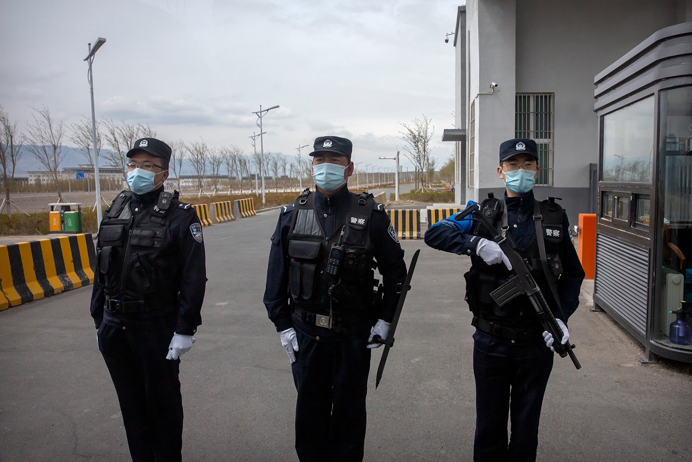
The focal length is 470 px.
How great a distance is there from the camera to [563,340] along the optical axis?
2494mm

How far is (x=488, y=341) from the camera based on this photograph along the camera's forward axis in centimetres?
263

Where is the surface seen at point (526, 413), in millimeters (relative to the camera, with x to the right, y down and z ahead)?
(989, 996, 2547)

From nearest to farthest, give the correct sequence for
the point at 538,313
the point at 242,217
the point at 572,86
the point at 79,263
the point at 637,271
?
the point at 538,313 < the point at 637,271 < the point at 79,263 < the point at 572,86 < the point at 242,217

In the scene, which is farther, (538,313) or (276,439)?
(276,439)

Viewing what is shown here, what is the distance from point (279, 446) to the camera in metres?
3.24

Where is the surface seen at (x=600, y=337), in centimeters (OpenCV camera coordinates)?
(294, 122, 536)

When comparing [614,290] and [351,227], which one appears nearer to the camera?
[351,227]

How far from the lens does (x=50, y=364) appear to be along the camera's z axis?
473 centimetres

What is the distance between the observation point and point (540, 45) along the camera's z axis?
1450cm

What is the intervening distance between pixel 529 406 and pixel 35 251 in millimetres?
7708

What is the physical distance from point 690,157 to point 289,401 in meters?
4.42

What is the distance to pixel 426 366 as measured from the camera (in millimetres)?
4574

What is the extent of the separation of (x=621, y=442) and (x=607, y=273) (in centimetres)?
317

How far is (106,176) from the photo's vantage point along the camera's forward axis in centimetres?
7238

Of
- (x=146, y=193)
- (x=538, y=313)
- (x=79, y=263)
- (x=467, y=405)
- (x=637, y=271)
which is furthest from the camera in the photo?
(x=79, y=263)

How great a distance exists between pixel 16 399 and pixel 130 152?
261 cm

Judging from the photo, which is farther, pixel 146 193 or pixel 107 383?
pixel 107 383

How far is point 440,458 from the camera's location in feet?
10.0

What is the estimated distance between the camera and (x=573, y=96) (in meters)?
14.4

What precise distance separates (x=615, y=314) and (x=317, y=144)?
14.9 feet

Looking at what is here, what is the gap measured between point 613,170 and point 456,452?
4413 mm

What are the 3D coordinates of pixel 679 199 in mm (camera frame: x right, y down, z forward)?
(3312, -309, 4617)
